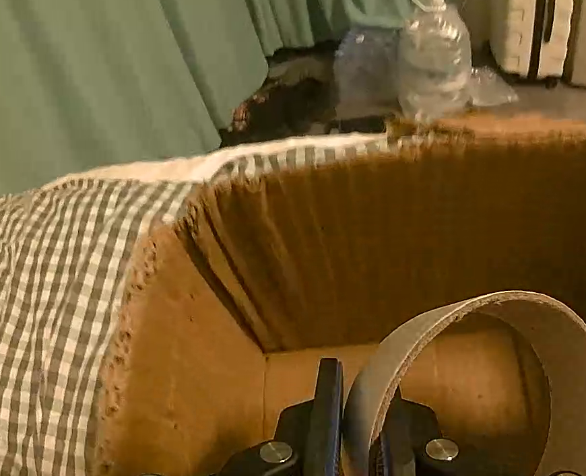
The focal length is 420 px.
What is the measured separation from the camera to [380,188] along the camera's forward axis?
15.0 cm

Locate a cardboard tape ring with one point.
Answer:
[577, 378]

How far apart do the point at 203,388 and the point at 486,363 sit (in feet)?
0.538

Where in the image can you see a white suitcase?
(530, 7)

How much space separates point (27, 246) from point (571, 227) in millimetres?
489

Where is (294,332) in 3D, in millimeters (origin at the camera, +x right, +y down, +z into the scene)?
(0, 55, 236)

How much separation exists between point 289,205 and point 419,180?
0.165 ft

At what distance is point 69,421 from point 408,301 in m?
0.272

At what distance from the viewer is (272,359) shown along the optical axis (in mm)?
255

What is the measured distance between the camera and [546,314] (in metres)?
0.115

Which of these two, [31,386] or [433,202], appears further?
[31,386]

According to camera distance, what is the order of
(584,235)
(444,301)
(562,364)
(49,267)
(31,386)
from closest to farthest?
(562,364)
(584,235)
(444,301)
(31,386)
(49,267)

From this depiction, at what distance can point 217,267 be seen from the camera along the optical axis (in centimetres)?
17.7

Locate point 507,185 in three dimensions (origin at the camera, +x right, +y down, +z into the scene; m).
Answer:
(0.081, -0.021, 0.142)

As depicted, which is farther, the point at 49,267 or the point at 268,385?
the point at 49,267

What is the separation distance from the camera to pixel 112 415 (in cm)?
10.4

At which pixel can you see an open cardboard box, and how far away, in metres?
(341,236), 0.171 metres

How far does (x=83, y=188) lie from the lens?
0.459 meters

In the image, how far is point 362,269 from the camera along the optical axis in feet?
0.614

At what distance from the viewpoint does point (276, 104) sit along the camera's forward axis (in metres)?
1.589
